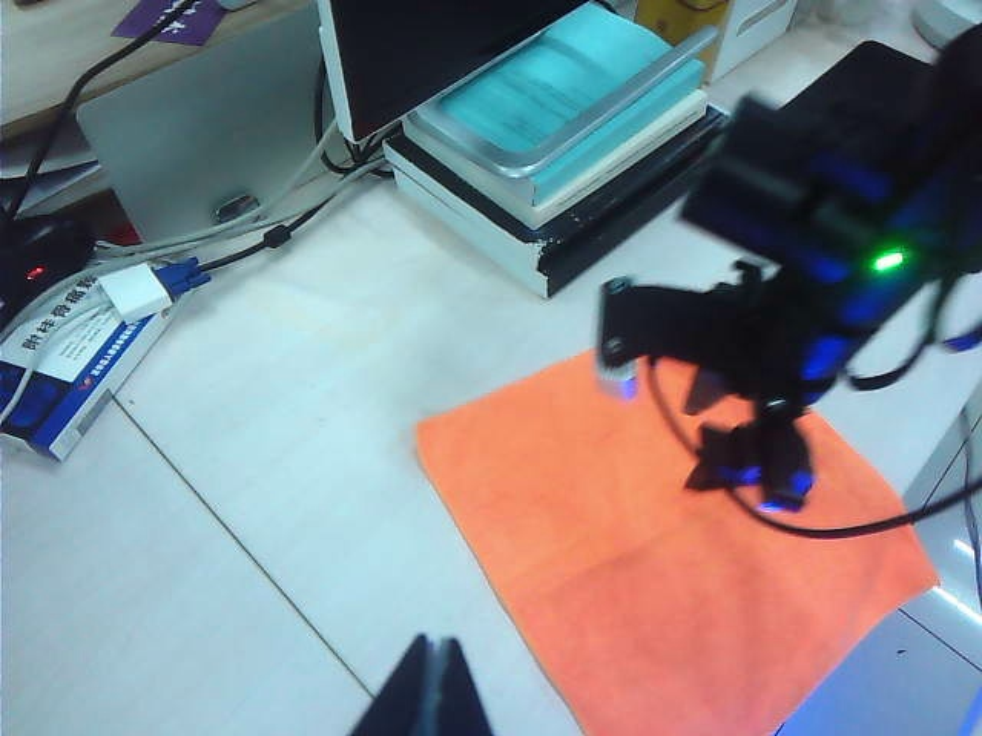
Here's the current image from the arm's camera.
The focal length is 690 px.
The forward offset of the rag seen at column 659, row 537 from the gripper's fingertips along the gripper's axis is 318 mm.
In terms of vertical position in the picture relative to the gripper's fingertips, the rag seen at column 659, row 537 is further up.
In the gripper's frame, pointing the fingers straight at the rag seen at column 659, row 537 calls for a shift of 118 mm to the right and 271 mm down.
